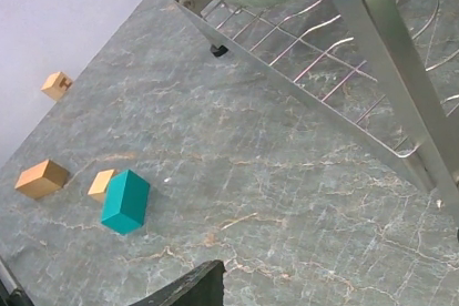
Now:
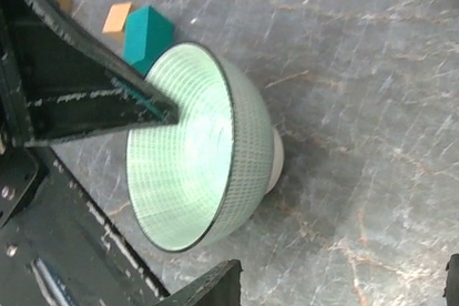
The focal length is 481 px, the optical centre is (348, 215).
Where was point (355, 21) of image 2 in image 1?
[297, 168]
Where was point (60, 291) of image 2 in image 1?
out of view
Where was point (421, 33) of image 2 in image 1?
[349, 173]
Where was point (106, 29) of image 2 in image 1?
[91, 192]
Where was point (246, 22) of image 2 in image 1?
[209, 177]
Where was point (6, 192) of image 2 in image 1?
out of view
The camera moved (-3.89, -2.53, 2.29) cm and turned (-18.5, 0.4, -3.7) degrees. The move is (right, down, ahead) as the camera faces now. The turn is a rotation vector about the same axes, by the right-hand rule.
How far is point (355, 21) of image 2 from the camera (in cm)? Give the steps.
Same point in image 1: (297, 168)
Lens distortion: small
Corrected for the turn = (297, 168) rotated by (18.5, -0.4, 3.7) degrees = (298, -4)
Disparity in x = 298 - 355 = -57 px
Pixels from centre = 298 - 348 = -50 px
Depth = (focal length * move right - pixels from centre * move ahead) / disparity = (481 * (-3.89) - (-50) * 2.29) / (-57) = (-1871.09 - (-114.5)) / (-57) = -1756.59 / (-57) = 30.8 cm
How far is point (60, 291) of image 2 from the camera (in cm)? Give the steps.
Same point in image 1: out of view, so can't triangulate
Depth by eye: about 35.9 cm
